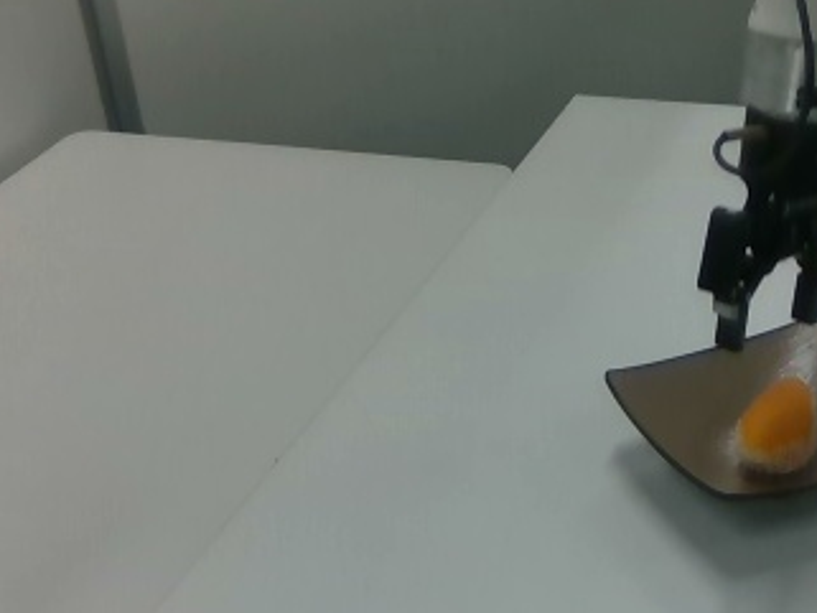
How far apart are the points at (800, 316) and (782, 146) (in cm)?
16.5
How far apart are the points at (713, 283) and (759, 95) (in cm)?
12.9
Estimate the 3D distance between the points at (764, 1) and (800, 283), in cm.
22.5
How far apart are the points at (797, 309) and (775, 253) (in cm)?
10.2
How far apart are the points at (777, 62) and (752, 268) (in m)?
0.141
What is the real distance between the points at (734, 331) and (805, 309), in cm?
9.6
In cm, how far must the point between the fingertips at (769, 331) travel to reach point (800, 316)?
4.3
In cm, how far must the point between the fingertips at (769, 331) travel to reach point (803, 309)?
4.4
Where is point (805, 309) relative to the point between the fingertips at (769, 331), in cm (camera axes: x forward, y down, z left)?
2.4, -2.0, -3.1
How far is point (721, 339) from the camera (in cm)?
111.2
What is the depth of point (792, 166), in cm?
105.4
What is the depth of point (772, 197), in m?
1.070
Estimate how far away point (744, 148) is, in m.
1.079
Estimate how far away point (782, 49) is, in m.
1.019
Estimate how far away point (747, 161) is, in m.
1.077
